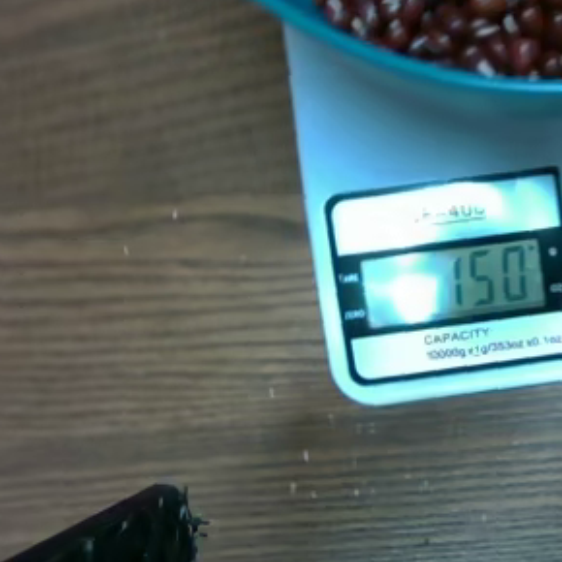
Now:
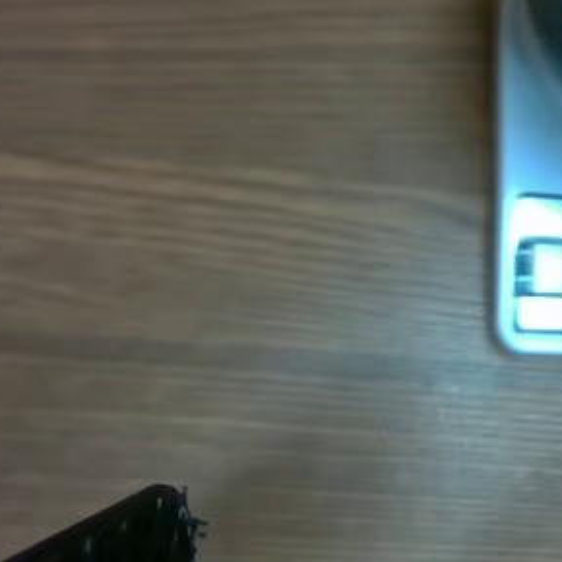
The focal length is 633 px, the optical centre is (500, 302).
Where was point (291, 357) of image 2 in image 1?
[103, 447]
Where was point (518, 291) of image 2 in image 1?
[350, 332]
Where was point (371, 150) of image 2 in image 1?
[151, 158]
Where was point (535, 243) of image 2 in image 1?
[363, 261]
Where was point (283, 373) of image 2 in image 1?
[97, 467]
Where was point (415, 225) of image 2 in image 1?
[225, 251]
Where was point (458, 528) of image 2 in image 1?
out of view
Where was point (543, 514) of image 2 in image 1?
out of view
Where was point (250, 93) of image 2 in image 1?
out of view
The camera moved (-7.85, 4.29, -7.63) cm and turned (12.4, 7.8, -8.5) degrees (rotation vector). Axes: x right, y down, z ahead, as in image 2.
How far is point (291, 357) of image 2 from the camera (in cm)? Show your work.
In image 1: (103, 447)
Lens distortion: small
Without the rotation = (103, 447) rotated by (-12.4, -7.8, 8.5) degrees = (-97, 545)
Parallax in x = -97 - 291 = -388 px
Pixels from centre = -97 - 500 = -597 px
Depth = (focal length * move right - pixels from centre * move ahead) / parallax = (633 * (-7.85) - (-597) * (-7.63)) / (-388) = (-4969.05 - 4555.11) / (-388) = -9524.16 / (-388) = 24.5 cm
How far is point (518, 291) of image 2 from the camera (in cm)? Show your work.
In image 1: (350, 332)
Lens distortion: small
Without the rotation = (350, 332) rotated by (-12.4, -7.8, 8.5) degrees = (235, 446)
Parallax in x = 235 - 518 = -283 px
Pixels from centre = 235 - 500 = -265 px
Depth = (focal length * move right - pixels from centre * move ahead) / parallax = (633 * (-7.85) - (-265) * (-7.63)) / (-283) = (-4969.05 - 2021.95) / (-283) = -6991 / (-283) = 24.7 cm
